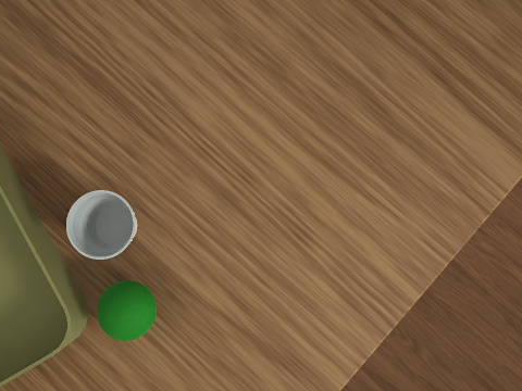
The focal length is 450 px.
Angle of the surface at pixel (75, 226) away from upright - 8°
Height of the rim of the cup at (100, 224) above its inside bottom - 4.4 cm
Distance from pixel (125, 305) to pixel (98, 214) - 8.0 cm
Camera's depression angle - 83°
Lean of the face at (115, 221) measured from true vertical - 90°
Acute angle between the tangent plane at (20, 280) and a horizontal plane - 0°
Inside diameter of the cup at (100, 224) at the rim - 4.4 cm
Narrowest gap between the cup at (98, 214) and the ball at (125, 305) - 2.2 cm
